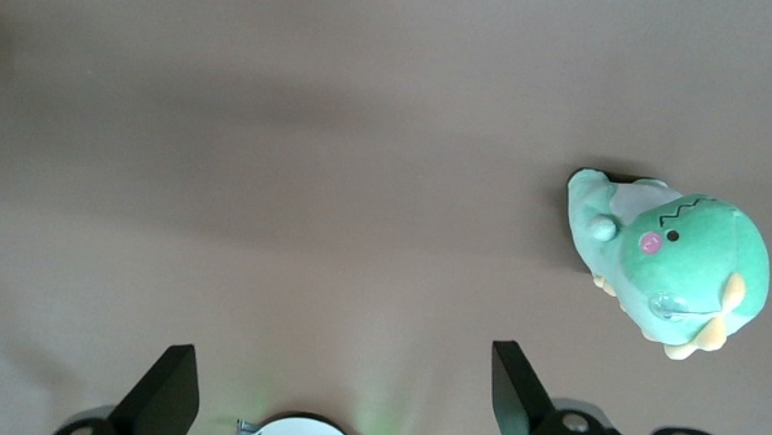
Please estimate the fingertips' distance from the green plush toy at (x=680, y=258). 312 mm
